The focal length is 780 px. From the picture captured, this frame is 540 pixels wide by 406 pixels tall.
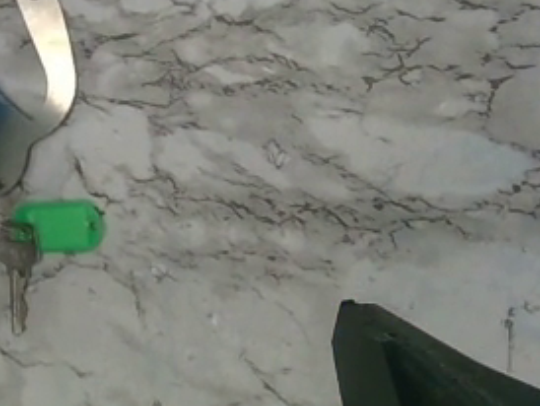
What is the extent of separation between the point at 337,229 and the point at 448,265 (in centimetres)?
4.0

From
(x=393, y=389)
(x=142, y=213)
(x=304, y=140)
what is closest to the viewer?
(x=393, y=389)

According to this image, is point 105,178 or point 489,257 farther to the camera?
point 105,178

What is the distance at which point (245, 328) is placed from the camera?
30.2cm

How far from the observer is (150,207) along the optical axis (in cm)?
31.6

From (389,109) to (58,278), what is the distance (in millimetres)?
159

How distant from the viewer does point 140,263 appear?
31.8cm

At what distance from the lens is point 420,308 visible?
278mm

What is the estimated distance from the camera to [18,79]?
34.1 cm

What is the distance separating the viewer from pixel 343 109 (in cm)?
28.7

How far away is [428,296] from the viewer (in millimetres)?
277

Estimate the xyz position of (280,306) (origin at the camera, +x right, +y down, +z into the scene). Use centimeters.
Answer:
(0.4, 3.9, 29.6)

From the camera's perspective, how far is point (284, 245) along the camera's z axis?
0.969ft

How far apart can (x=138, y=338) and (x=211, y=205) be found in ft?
0.213

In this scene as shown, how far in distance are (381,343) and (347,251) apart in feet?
0.543

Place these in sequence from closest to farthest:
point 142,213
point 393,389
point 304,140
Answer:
point 393,389
point 304,140
point 142,213

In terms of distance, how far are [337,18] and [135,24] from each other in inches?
3.37

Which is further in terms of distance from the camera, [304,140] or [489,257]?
[304,140]

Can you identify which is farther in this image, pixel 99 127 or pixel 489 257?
pixel 99 127

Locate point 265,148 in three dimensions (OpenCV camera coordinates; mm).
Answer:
(-2, -20, 298)

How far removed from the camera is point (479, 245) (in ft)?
0.889

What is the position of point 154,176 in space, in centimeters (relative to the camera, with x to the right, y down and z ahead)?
(-4.8, -1.1, 31.6)

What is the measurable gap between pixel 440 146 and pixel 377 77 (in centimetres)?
3.3
